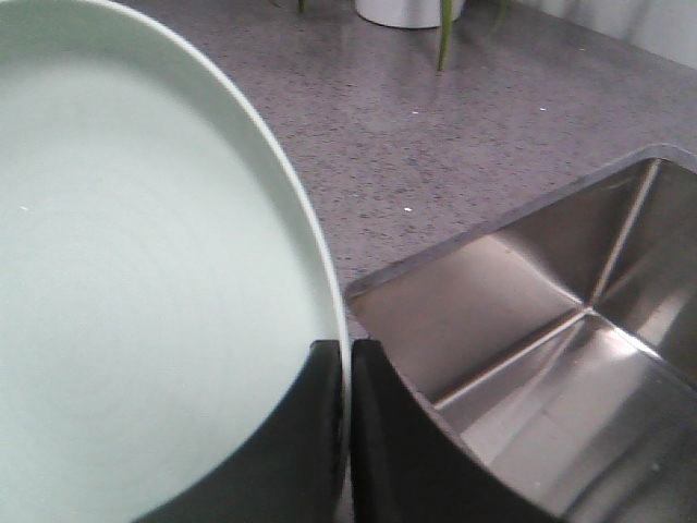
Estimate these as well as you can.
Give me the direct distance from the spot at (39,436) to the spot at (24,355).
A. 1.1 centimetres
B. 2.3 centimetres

B.

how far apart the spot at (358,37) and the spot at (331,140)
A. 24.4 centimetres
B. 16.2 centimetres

A.

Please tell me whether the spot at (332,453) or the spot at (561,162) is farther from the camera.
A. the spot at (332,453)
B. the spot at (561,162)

B.

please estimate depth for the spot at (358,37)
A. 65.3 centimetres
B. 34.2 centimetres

A.

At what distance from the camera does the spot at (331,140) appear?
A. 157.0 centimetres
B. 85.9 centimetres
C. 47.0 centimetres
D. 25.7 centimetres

C.

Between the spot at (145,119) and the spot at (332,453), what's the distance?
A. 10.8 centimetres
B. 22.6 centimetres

A.

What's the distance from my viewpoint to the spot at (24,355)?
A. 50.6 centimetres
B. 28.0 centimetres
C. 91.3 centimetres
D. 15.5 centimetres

D.

